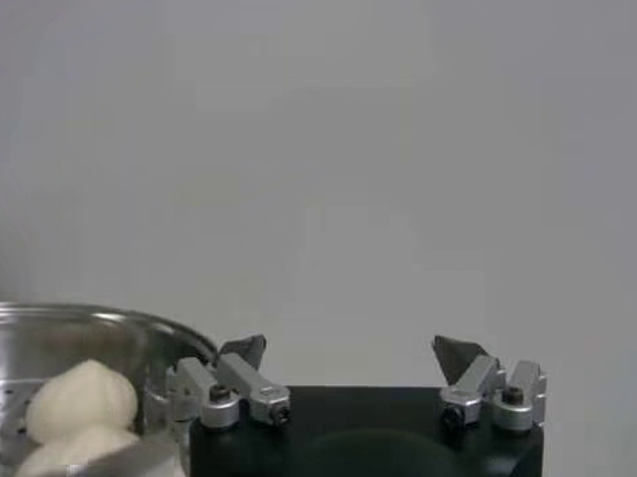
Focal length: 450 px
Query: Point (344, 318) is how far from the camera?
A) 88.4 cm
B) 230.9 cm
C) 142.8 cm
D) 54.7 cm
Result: D
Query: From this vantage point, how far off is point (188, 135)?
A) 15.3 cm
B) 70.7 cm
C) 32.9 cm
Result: B
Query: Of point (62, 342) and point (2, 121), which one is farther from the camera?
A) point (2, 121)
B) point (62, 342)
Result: A
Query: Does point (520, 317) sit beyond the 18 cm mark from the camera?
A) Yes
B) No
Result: A
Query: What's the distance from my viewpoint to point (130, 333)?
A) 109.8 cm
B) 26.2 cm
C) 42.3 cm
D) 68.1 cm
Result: C
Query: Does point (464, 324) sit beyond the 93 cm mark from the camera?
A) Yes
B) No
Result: B
